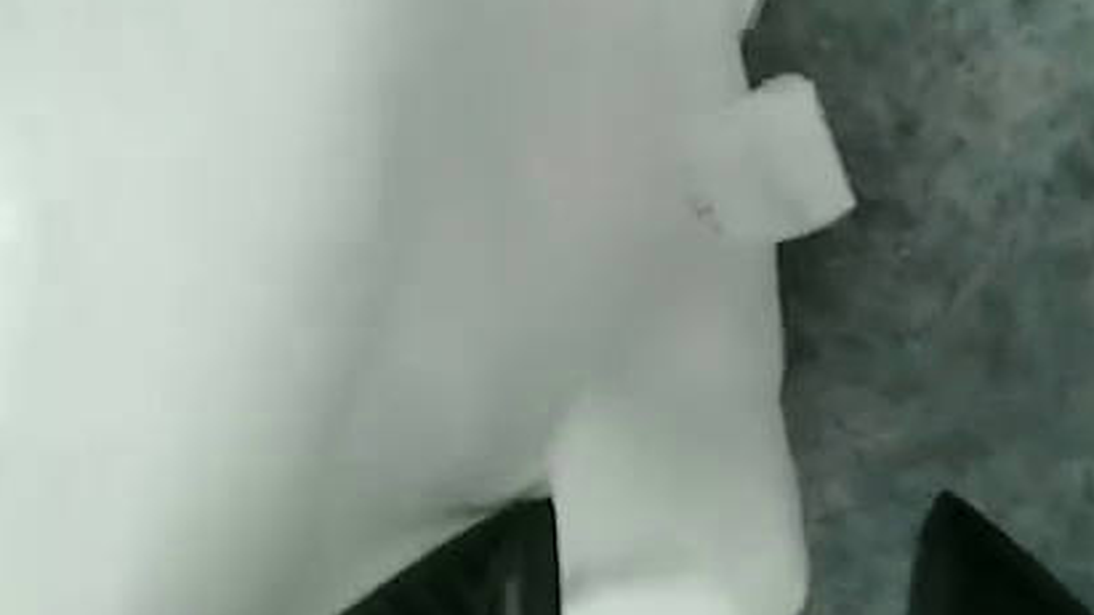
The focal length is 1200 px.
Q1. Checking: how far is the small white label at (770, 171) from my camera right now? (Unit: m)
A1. Roughly 0.135 meters

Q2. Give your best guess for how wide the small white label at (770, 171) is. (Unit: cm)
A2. Roughly 1.8 centimeters

